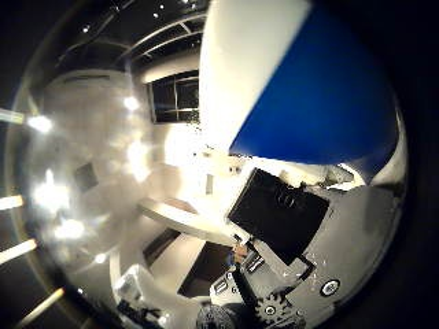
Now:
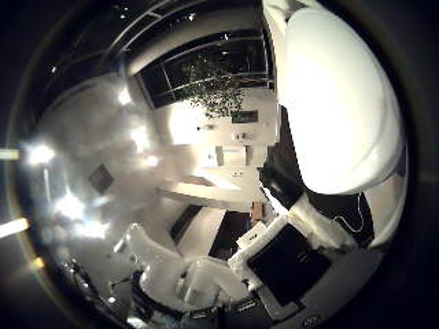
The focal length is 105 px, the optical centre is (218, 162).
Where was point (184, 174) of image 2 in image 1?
[169, 196]
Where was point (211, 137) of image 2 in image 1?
[205, 165]
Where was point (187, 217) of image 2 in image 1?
[163, 240]
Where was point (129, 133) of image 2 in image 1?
[125, 140]
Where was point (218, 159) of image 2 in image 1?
[207, 187]
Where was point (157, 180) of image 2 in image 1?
[140, 195]
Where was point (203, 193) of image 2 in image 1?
[186, 220]
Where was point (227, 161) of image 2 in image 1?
[215, 190]
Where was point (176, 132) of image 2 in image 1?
[170, 152]
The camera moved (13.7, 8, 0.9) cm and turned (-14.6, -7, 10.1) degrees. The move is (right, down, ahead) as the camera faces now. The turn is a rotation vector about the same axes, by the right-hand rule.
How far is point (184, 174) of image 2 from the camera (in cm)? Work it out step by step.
In image 1: (169, 196)
Lens distortion: too large to triangulate
Depth ~ 437.2 cm
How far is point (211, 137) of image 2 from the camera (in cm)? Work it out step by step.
In image 1: (205, 165)
Lens distortion: small
With the camera's turn undone = (205, 165) rotated by (14.6, 7, -10.1) degrees = (216, 139)
Shift in x = 216 - 211 = 5 px, too small to triangulate
Depth ~ 320.3 cm
